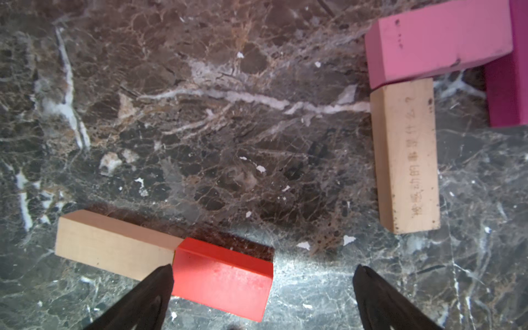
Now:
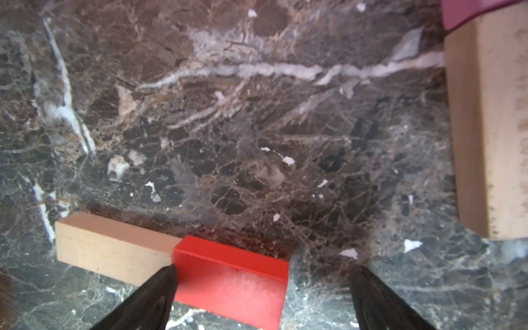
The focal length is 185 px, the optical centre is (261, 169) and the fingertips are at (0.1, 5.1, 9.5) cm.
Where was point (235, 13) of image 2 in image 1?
[227, 52]
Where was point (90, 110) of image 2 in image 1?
[90, 111]
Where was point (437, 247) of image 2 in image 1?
[366, 242]
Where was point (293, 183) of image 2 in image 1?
[263, 187]
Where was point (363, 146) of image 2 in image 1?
[316, 163]
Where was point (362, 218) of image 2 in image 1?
[314, 217]
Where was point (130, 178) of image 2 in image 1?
[121, 173]
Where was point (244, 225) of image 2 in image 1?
[221, 220]
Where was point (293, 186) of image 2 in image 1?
[263, 189]
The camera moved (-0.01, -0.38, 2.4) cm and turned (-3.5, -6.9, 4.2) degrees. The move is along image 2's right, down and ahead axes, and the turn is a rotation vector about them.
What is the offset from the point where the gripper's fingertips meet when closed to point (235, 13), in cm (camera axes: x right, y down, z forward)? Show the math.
Same point in image 1: (227, 52)
Lens distortion: small
With the camera's turn undone = (227, 52) rotated by (3.5, 6.9, -4.2) degrees = (240, 40)
Disparity in y = 40 - 13 = 27 px
Pixels from centre = 40 - 169 = -129 px
Depth = (focal length * move down - pixels from centre * move ahead) / disparity = (185 * (-0.38) - (-129) * 2.4) / 27 = (-70.3 - (-309.6)) / 27 = 239.3 / 27 = 8.9 cm
Right of the camera: about -1.3 cm
Down from the camera: about -7.0 cm
From the fingertips = (right, down, depth) - fingertips = (-1.3, -7.0, 8.9) - (0.1, 5.1, 9.5) = (-1.4, -12.1, -0.6) cm
If I closed now, would that point be between the fingertips? no
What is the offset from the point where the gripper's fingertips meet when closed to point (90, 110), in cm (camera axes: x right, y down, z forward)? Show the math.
Same point in image 1: (90, 111)
Lens distortion: small
With the camera's turn undone = (90, 111) rotated by (3.5, 6.9, -4.2) degrees = (121, 116)
Disparity in x = 121 - 90 = 31 px
Pixels from centre = 121 - 261 = -140 px
Depth = (focal length * move right - pixels from centre * move ahead) / disparity = (185 * (-0.01) - (-140) * 2.4) / 31 = (-1.85 - (-336)) / 31 = 334.15 / 31 = 10.8 cm
Right of the camera: about -10.0 cm
Down from the camera: about -3.2 cm
From the fingertips = (right, down, depth) - fingertips = (-10.0, -3.2, 10.8) - (0.1, 5.1, 9.5) = (-10.1, -8.3, 1.3) cm
If I closed now, would that point be between the fingertips? no
